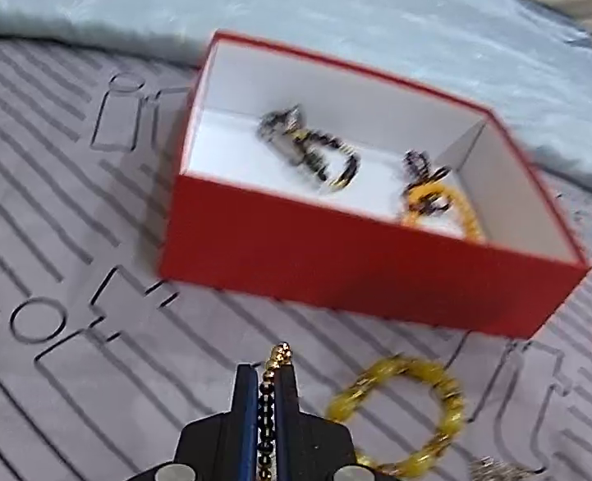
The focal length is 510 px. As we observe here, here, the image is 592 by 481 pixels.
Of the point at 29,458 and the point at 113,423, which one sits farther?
the point at 113,423

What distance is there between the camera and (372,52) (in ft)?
1.551

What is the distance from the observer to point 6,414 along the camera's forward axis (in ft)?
0.546

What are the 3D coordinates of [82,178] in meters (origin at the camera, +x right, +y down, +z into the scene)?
(-0.124, -0.037, 0.274)

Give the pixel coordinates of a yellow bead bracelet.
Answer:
(438, 208)

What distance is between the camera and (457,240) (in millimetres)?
226

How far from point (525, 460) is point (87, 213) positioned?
26.9 centimetres

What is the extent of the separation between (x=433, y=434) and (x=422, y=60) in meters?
0.406

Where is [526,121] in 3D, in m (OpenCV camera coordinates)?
(0.242, -0.124, 0.479)

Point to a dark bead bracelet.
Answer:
[314,150]

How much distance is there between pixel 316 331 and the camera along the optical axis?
0.814 feet

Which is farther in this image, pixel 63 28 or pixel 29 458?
pixel 63 28

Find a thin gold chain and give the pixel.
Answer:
[275, 364]

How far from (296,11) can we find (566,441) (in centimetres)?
46.6

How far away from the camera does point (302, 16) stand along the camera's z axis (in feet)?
1.613

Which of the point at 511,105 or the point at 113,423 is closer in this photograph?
the point at 113,423

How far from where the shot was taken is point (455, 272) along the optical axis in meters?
0.242

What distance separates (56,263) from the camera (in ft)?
0.742

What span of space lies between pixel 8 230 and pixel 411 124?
0.298 m

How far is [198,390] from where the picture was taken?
0.673 ft

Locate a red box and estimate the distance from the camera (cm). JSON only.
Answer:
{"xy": [347, 273], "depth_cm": 24.1}
